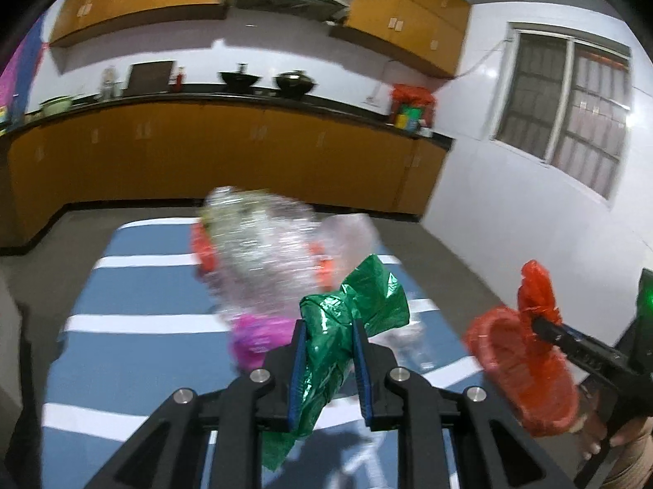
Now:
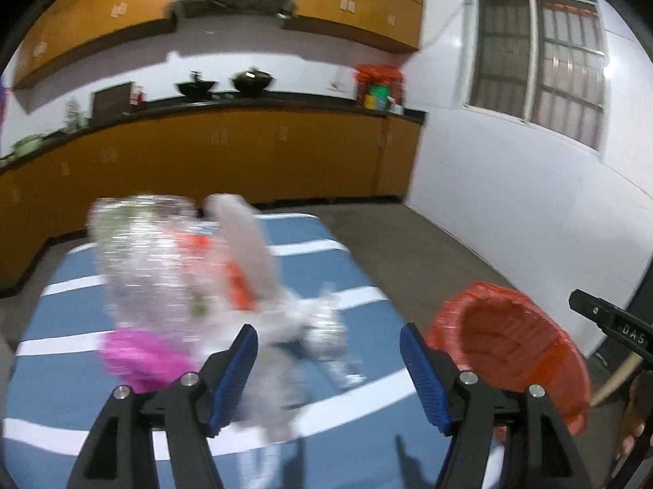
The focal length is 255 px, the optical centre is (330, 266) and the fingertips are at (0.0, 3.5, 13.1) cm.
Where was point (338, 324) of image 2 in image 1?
[420, 324]
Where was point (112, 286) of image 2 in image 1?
[225, 272]
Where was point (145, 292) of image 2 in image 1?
[267, 283]
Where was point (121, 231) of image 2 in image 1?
[242, 222]
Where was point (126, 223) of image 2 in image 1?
[245, 215]
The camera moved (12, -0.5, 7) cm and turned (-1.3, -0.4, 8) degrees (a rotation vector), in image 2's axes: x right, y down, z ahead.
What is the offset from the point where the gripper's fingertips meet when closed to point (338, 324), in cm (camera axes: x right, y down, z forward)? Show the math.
Match in image 1: (420, 324)
Lens distortion: too large to triangulate
Estimated depth ≈ 24.5 cm
Right of the camera ≈ 0.8 cm
Down from the camera ≈ 5.8 cm
From the fingertips = (right, down, depth) - fingertips = (0.8, 5.8, 24.5) - (0.0, 3.5, 13.1) = (0.8, 2.3, 11.4) cm
Between the fingers? no
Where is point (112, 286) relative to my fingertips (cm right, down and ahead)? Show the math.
Match in image 1: (225, 272)
Lens distortion: too large to triangulate
Estimated depth ≈ 18.8 cm
Right of the camera ≈ -22.3 cm
Down from the camera ≈ 2.1 cm
From the fingertips = (right, down, depth) - fingertips = (-22.3, 2.1, 18.8) - (0.0, 3.5, 13.1) = (-22.3, -1.4, 5.7) cm
Between the fingers? no
